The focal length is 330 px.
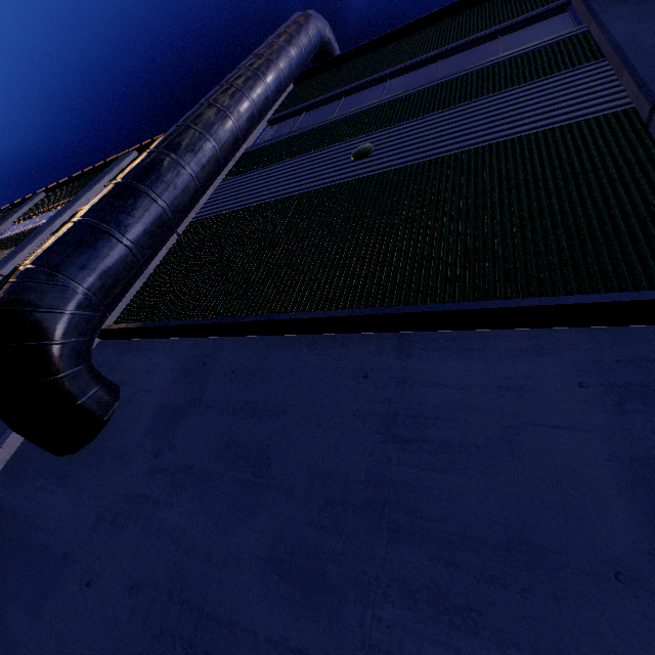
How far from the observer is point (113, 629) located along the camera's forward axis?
7.79ft

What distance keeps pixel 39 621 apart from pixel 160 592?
3.92 ft

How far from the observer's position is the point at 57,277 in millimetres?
3525

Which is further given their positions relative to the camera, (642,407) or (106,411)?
(106,411)

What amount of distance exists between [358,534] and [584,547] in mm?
1230

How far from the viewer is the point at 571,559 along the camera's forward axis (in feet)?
5.54

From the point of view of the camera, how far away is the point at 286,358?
11.0 feet

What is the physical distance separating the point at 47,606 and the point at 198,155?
561 centimetres

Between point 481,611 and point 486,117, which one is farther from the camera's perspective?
point 486,117

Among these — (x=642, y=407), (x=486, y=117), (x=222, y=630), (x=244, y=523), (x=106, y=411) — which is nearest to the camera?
(x=642, y=407)

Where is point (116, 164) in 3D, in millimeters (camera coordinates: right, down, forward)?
(-8818, -6811, 13664)

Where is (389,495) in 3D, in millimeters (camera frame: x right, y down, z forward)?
(416, 1132, 2201)

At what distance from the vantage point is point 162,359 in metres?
4.19

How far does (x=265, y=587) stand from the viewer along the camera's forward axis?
216 cm

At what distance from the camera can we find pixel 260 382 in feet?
10.8

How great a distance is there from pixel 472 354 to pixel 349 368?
1029 millimetres

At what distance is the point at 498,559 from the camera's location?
1.80m

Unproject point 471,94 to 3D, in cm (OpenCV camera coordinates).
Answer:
(234, -379, 532)

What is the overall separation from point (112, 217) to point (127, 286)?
2.80 ft

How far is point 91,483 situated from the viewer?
11.0 ft

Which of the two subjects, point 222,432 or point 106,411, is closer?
point 222,432

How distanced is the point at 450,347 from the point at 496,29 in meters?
7.74

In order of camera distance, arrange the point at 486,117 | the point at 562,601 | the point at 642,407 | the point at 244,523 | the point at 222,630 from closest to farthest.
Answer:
the point at 562,601
the point at 642,407
the point at 222,630
the point at 244,523
the point at 486,117
